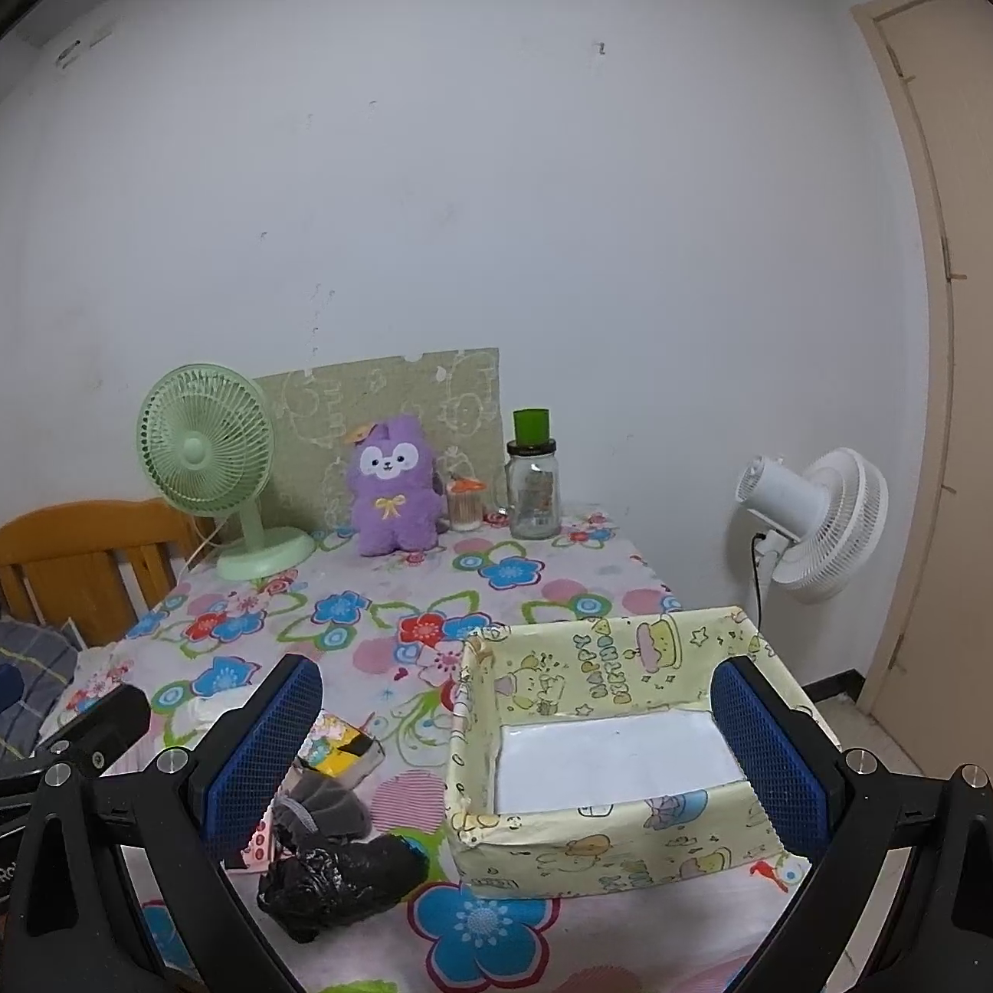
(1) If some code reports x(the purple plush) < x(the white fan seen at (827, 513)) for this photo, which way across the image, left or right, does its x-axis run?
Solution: Right.
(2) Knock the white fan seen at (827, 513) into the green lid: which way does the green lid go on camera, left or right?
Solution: Left.
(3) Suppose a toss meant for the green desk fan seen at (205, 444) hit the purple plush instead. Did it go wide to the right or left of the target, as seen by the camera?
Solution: Right.
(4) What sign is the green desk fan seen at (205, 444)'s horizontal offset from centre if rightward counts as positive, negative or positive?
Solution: Negative.
